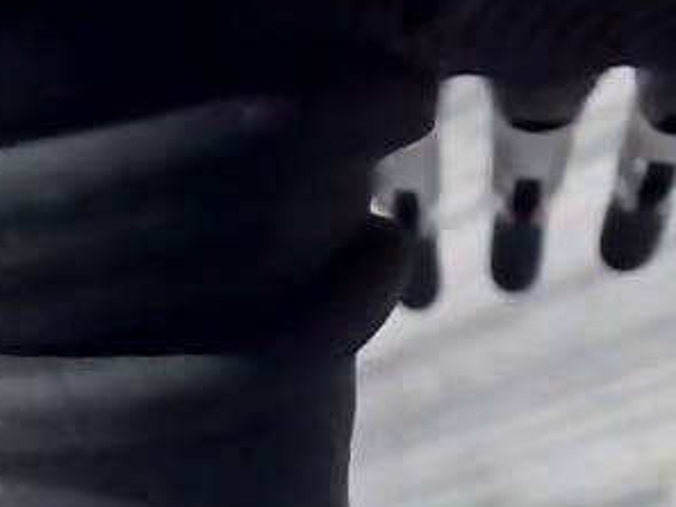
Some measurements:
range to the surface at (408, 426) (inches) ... 30
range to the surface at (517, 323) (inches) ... 29
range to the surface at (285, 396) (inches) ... 3
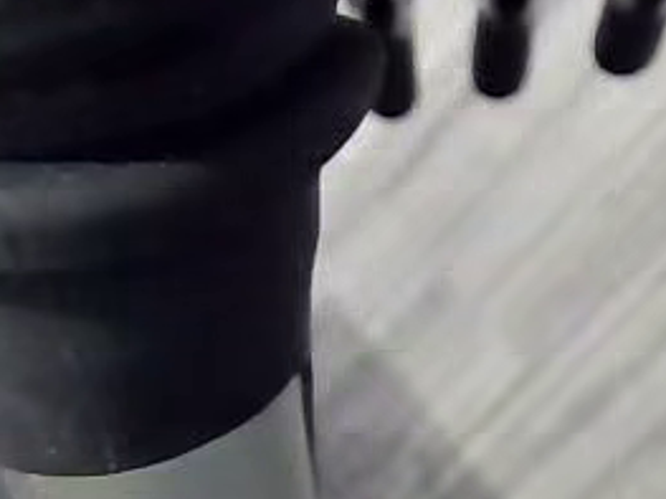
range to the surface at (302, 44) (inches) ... 3
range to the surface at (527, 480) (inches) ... 26
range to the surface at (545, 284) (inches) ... 26
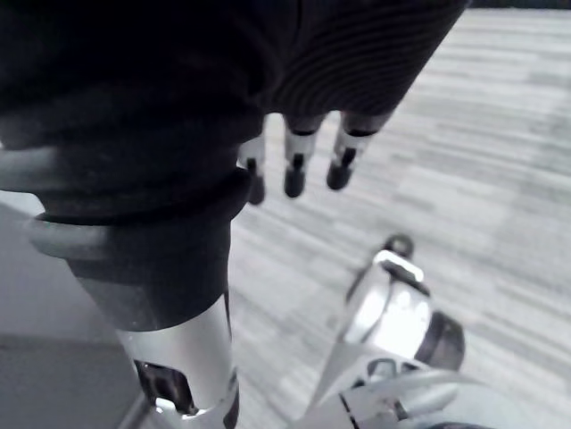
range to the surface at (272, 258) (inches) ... 30
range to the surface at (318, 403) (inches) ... 8
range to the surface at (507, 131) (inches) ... 26
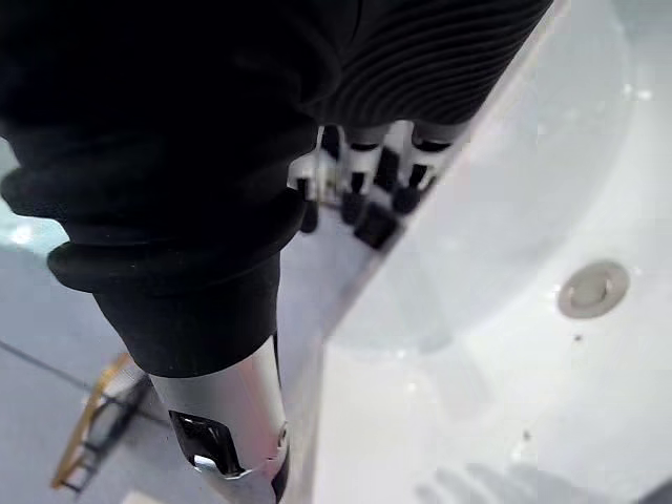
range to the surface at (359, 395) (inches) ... 15
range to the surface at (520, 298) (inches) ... 14
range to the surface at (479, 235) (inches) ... 15
